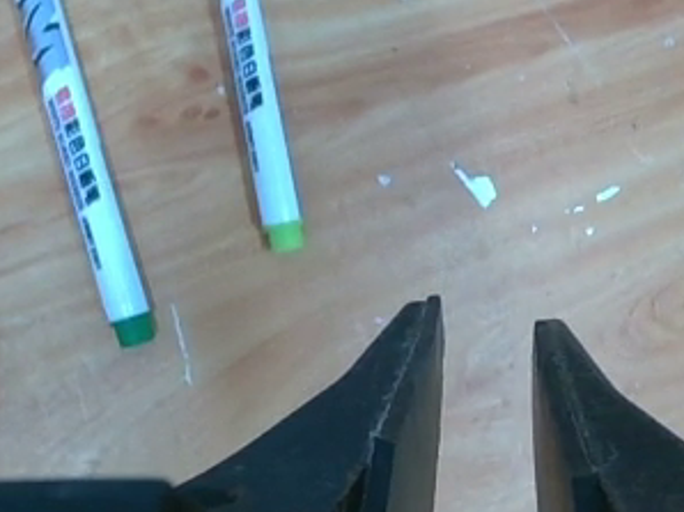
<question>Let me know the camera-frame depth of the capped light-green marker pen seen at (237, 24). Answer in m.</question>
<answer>About 0.24 meters.</answer>
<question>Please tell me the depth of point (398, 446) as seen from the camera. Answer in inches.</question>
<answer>About 4 inches.</answer>
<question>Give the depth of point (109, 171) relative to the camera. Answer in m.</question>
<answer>About 0.25 meters.</answer>
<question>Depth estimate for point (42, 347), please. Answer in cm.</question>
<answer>About 24 centimeters.</answer>
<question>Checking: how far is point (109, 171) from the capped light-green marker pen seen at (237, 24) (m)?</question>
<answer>About 0.05 meters.</answer>
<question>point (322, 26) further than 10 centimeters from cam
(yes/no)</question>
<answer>Yes.</answer>
